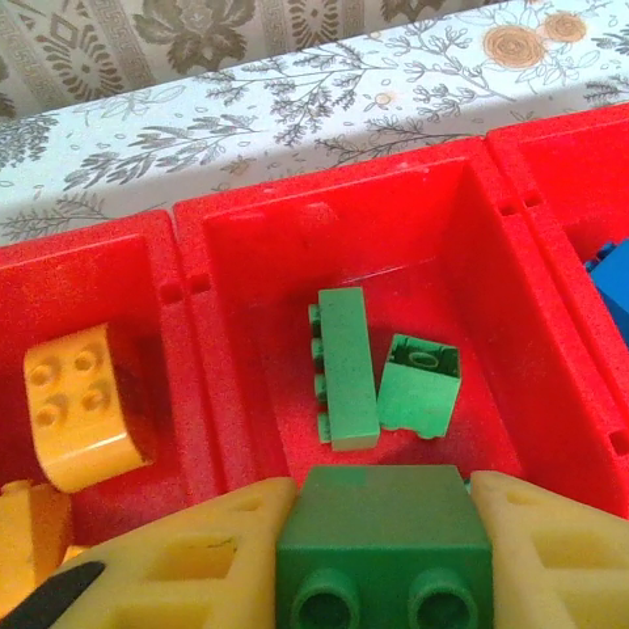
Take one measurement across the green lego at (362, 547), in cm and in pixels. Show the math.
True size ≈ 2.9 cm
Endpoints: (278, 547), (490, 547)
Size in pixels = 490 - 278 = 212 px
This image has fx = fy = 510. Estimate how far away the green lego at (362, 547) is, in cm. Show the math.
Depth = focal length * true size / size in pixels = 510 * 2.9 / 212 = 7.0 cm
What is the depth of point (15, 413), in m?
0.222
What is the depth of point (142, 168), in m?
0.281
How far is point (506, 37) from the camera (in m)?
0.331
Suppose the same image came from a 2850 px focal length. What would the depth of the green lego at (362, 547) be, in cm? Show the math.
Depth = focal length * true size / size in pixels = 2850 * 2.9 / 212 = 39.0 cm
